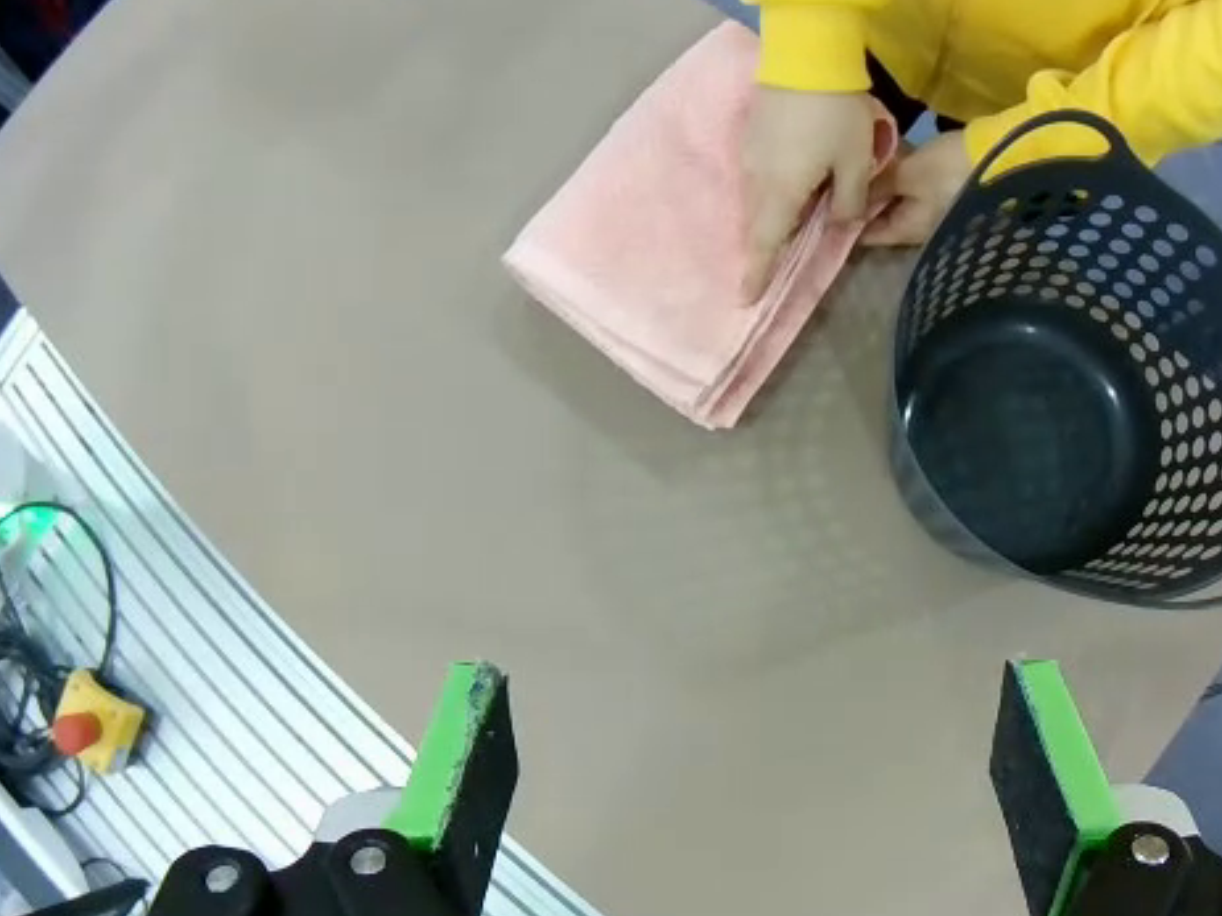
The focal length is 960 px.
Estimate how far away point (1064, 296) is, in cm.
64.8
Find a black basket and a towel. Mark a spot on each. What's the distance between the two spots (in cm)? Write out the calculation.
Black basket: at (1096, 386), depth ≈ 68.5 cm
Towel: at (632, 254), depth ≈ 64.8 cm
Difference in the image plane ≈ 35.5 cm
Depth difference = 68.5 - 64.8 = 3.7 cm
Straight-line distance = √(difference in the image plane² + depth difference²) = √(35.5² + 3.7²) = 35.7 cm
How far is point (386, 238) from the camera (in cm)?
72.3
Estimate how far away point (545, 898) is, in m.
0.764
